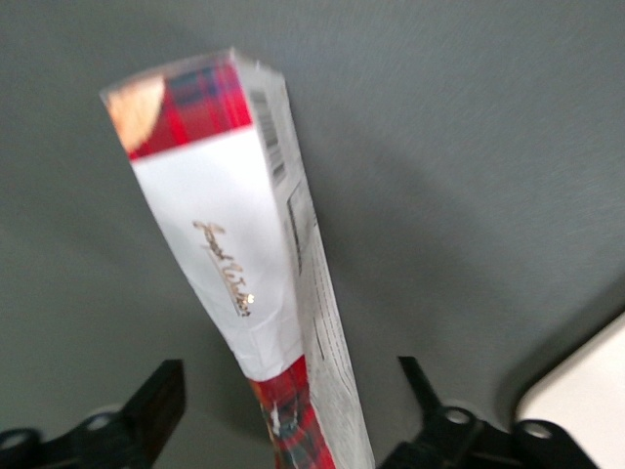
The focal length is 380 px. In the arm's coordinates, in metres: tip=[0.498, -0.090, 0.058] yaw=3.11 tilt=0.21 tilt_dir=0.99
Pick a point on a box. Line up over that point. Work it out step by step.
Box: pixel (234, 244)
Going straight down, the gripper lands at: (287, 360)
Gap right in the image ≈ -0.006 m
Gap up in the image ≈ 0.066 m
Image right, in the arm's axes = (cos(yaw), sin(yaw)) = (cos(3.11), sin(3.11)) = (-1.000, 0.032)
Image up, in the arm's axes = (-sin(yaw), cos(yaw)) = (-0.032, -1.000)
Move = gap right × image right + gap up × image up = -0.006 × (-1.000, 0.032) + 0.066 × (-0.032, -1.000) = (0.004, -0.066) m
New position = tip + move = (0.498, -0.090) + (0.004, -0.066) = (0.502, -0.156) m
Length of the move = √(0.004² + (-0.066)²) = 0.066 m
Lined up already (within 0.02 m)? 0.066 ≥ 0.02, so no
